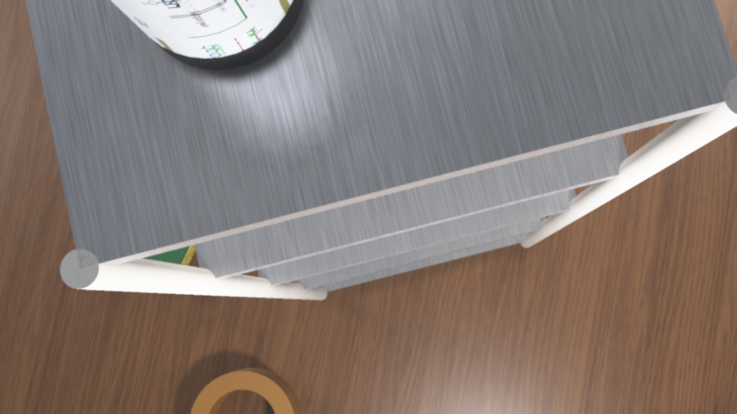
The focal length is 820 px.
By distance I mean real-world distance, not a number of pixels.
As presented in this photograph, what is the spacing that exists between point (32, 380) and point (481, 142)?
81.5cm

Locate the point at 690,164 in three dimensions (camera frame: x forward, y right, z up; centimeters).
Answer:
(91.4, 36.1, 4.7)

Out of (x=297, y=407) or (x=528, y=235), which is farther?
(x=297, y=407)

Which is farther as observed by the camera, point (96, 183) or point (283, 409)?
point (283, 409)

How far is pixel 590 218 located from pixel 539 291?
0.100 meters

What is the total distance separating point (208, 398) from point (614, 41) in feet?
2.285

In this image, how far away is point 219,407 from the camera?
913 mm

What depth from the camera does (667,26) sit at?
28.4cm

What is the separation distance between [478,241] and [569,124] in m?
0.474

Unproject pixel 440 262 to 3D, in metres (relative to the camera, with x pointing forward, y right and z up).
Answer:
(0.910, 0.080, -0.062)

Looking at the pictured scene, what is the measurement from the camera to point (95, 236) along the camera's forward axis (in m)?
0.291

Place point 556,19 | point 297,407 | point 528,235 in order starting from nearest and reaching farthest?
point 556,19 → point 528,235 → point 297,407

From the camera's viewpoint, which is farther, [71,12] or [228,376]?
[228,376]

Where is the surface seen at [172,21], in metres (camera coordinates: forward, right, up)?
(0.244, -0.059, 0.055)

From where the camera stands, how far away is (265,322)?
3.049 feet

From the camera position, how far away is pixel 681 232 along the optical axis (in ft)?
2.973

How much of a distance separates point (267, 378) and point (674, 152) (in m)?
0.612

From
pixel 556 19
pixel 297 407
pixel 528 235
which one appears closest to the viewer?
pixel 556 19

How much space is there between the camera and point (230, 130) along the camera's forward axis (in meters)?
0.292

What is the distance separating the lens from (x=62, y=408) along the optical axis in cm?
93.5

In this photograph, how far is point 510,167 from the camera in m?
0.441

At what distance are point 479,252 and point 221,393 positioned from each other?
1.048ft

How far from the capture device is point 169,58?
297 millimetres
